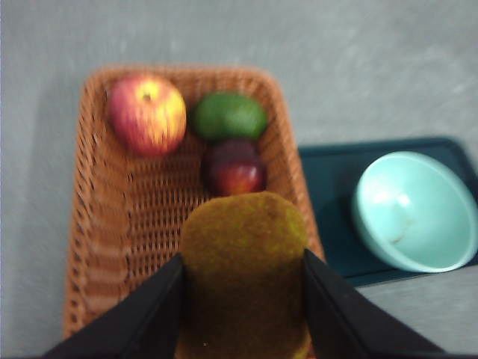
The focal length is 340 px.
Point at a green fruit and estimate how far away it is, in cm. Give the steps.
Position in the image: (225, 115)
Opposite edges: (192, 117), (265, 114)
Size in the image = √((265 − 192)² + (117 − 114)²) = 73 px
Real size ≈ 7.4 cm
Distance = focal length × real size / size in the image = 340 × 7.4 / 73 = 34.5 cm
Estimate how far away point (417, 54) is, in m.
0.530
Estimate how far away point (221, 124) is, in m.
0.336
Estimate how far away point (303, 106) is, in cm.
44.1
